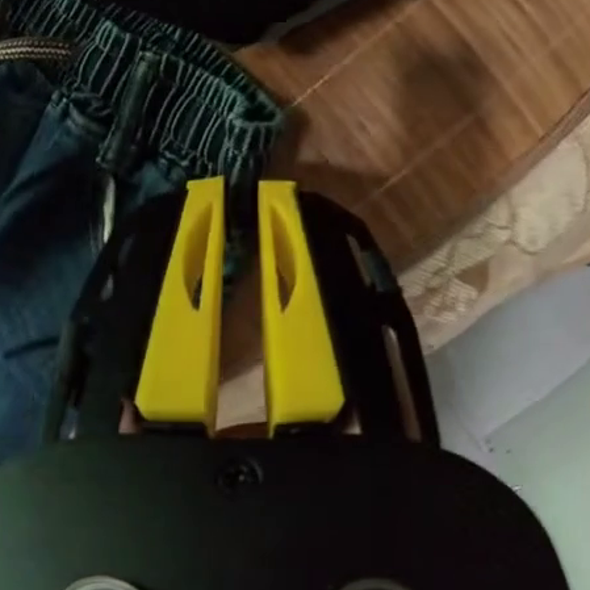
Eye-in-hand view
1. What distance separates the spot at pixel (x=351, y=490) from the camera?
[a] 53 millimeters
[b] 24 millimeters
a
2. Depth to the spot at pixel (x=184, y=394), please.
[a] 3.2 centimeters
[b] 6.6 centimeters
b
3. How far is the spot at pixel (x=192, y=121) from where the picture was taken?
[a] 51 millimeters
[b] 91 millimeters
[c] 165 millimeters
c
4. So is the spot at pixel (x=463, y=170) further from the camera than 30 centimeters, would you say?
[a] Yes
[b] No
b
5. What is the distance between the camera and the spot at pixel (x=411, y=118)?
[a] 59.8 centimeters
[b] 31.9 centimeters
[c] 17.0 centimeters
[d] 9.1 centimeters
c
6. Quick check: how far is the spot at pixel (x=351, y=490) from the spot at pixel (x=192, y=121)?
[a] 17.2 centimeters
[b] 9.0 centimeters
a
